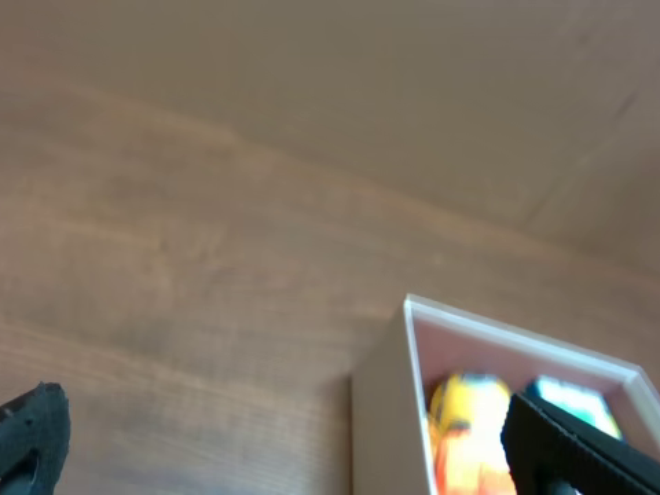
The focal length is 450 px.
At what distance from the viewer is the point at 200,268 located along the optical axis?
0.383 m

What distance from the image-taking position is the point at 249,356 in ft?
1.096

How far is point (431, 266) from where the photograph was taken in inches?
20.62

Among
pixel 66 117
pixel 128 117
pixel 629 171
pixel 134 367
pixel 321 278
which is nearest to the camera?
pixel 134 367

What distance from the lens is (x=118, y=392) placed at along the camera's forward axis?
273 millimetres

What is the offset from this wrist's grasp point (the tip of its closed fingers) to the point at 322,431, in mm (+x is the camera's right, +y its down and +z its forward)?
(4, 94, 217)

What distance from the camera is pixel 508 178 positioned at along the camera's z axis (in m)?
0.633

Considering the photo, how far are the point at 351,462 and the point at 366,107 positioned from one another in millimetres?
420

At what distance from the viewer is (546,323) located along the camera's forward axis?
1.722 feet

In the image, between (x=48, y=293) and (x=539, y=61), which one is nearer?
(x=48, y=293)

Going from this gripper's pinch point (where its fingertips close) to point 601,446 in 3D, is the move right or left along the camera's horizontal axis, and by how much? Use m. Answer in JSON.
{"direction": "right", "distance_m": 0.052}

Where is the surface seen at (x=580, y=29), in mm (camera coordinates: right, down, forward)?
(275, -241, 517)

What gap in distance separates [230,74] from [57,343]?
38.8 centimetres

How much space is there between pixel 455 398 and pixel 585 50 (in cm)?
43.7

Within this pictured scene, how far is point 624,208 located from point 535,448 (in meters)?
0.690

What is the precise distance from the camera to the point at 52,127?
45.3cm

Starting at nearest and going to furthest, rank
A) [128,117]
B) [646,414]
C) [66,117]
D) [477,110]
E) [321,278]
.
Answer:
1. [646,414]
2. [321,278]
3. [66,117]
4. [128,117]
5. [477,110]

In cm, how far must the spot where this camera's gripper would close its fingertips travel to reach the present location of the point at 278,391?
24.1

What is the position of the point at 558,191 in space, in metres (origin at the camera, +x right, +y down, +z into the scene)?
(0.314, -0.077, 0.646)

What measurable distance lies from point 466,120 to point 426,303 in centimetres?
25.6

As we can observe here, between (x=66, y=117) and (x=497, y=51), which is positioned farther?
(x=497, y=51)

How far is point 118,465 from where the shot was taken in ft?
0.797

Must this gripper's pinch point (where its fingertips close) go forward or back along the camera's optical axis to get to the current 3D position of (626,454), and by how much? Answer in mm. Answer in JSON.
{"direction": "back", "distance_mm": 23}

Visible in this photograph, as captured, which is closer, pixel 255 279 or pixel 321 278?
pixel 255 279

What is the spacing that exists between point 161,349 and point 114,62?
40.6cm

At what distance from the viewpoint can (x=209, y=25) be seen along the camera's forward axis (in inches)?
20.04

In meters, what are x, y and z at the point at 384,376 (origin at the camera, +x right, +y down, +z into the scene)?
(0.035, 0.085, 0.299)
